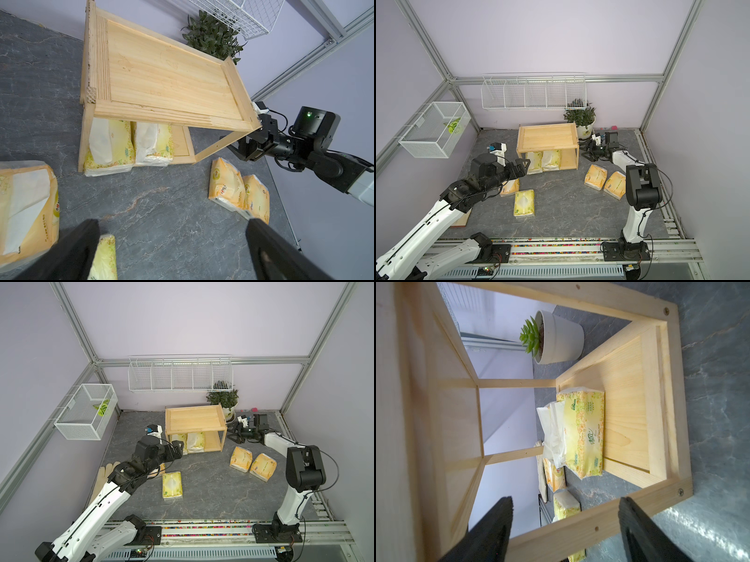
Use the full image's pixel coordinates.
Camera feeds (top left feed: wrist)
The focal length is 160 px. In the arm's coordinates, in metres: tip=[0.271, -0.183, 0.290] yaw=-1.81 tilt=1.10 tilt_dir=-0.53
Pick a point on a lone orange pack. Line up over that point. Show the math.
Lone orange pack: at (8, 218)
Going straight down, the gripper lands at: (101, 235)
Offset right in the picture ≈ -0.132 m
Offset up in the picture ≈ 0.019 m
Picture right, in the arm's axes = (cos(yaw), sin(yaw)) = (cos(-1.81), sin(-1.81)) = (-0.237, -0.972)
Picture up, in the arm's axes = (-sin(yaw), cos(yaw)) = (0.972, -0.237)
Move = offset right * picture right + offset up * picture up = -0.132 * (-0.237, -0.972) + 0.019 * (0.972, -0.237) = (0.050, 0.124) m
Target = tip + move = (0.271, -0.183) + (0.050, 0.124) = (0.321, -0.059) m
Distance to move = sqrt(0.050^2 + 0.124^2) = 0.134 m
Lined up already (within 0.02 m)? 0.134 >= 0.02, so no
